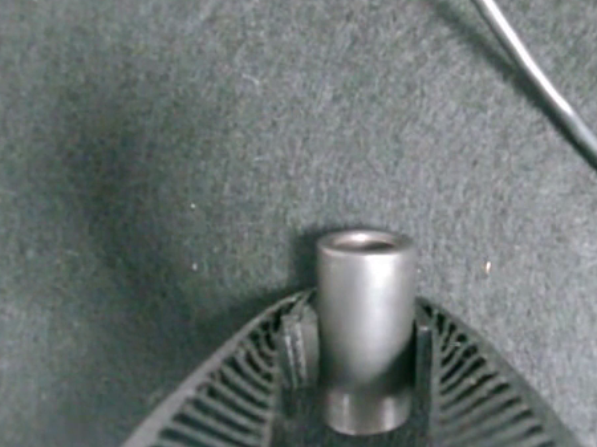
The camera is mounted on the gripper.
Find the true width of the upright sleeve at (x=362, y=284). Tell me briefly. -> To fit around the upright sleeve at (x=362, y=284), the fingers should spread 0.018m.
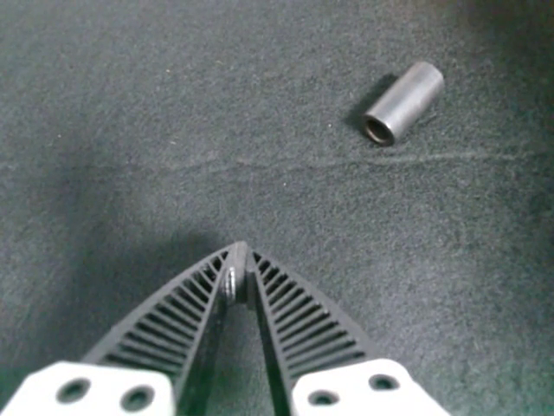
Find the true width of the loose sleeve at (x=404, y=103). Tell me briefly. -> To fit around the loose sleeve at (x=404, y=103), the fingers should spread 0.018m.
